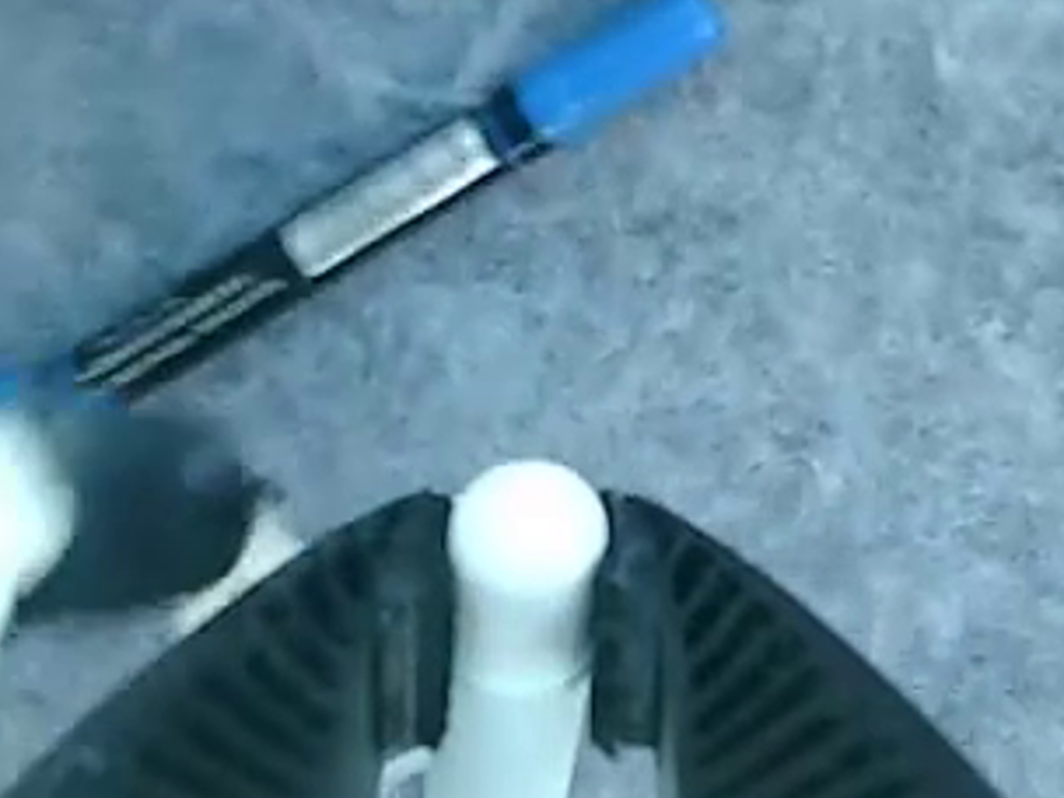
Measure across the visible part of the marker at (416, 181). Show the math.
True size: about 10.0 cm
Endpoints: (47, 393), (715, 11)
Apparent size = sqrt((715 - 47)^2 + (393 - 11)^2) = 770 px
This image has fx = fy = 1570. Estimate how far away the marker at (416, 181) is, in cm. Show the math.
Distance from the camera = focal length * true size / apparent size = 1570 * 10.0 / 770 = 20.4 cm
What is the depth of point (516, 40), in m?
0.195
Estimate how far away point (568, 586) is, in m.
0.122
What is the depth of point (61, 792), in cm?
9.1
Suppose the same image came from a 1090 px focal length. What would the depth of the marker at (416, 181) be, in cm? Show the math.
Distance from the camera = focal length * true size / apparent size = 1090 * 10.0 / 770 = 14.2 cm
